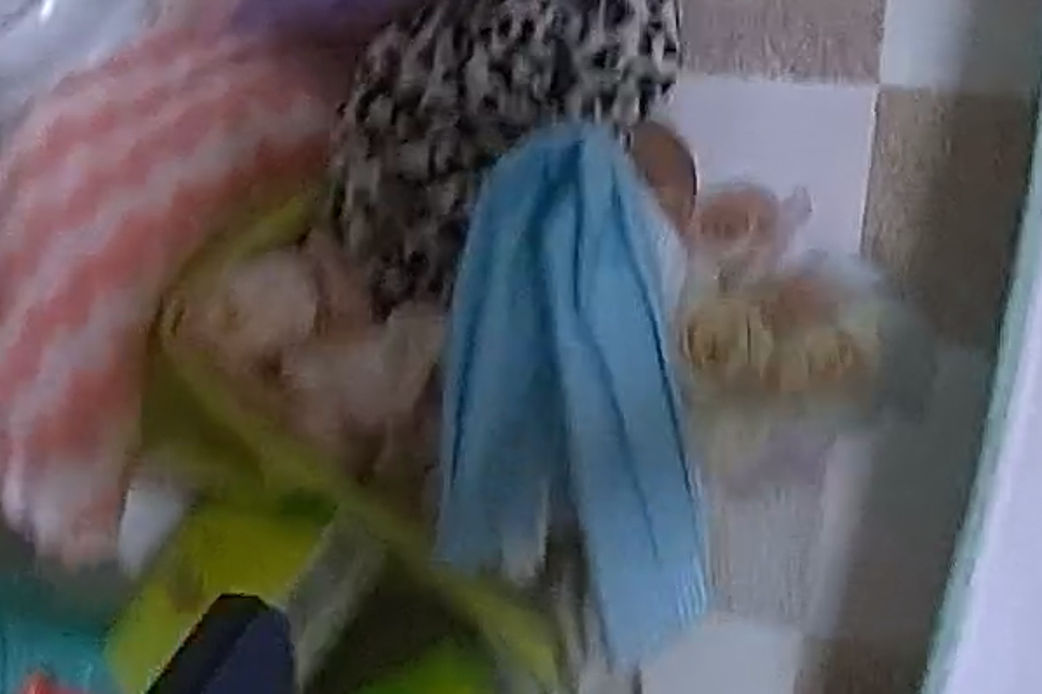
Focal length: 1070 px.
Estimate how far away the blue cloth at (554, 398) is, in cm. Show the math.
Physical size ≈ 4.1 cm
Opposite edges: (440, 403), (681, 393)
Apparent size = √((681 − 440)² + (403 − 393)²) = 241 px
Depth = focal length × physical size / apparent size = 1070 × 4.1 / 241 = 18.2 cm
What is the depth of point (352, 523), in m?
0.19
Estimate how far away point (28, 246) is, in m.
0.18
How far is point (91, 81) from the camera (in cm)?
20.9
